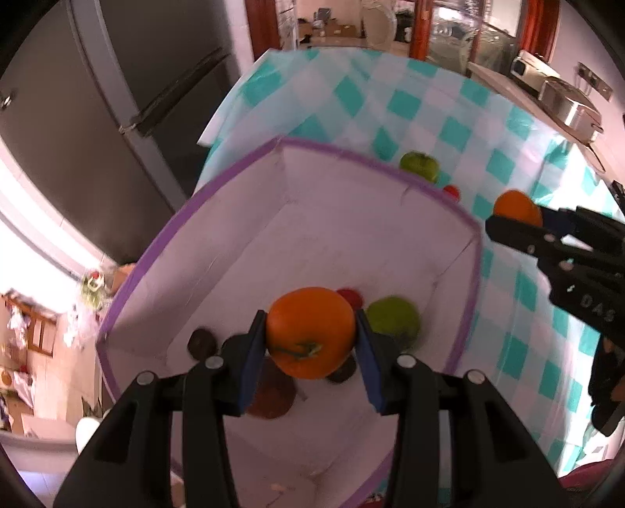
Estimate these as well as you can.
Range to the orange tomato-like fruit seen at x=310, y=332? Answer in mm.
That's 97 mm.
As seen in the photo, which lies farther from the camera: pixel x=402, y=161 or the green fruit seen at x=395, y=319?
That would be pixel x=402, y=161.
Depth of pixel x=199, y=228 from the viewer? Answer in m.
Estimated at 0.232 m.
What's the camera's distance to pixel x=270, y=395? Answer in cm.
It's 18.1 cm away.
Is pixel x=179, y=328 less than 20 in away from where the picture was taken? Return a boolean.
True
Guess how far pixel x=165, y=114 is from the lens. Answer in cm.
41.9 cm, roughly.
